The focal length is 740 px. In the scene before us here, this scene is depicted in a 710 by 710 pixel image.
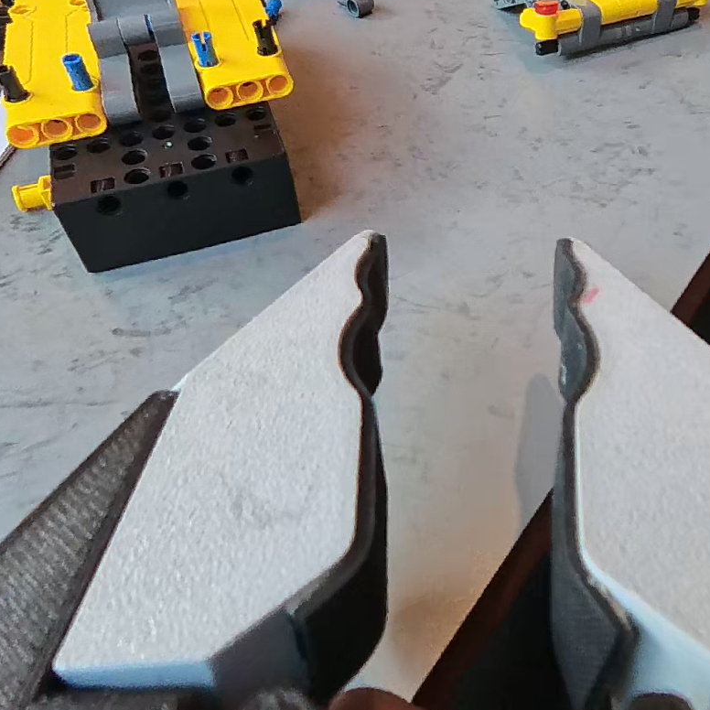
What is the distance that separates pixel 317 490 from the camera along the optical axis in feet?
0.271

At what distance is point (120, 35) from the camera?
209 millimetres

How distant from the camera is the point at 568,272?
117 millimetres

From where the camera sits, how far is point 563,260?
0.388 feet

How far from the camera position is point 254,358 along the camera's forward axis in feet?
0.337

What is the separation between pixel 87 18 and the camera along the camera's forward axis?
0.227m

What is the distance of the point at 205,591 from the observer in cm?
7.4
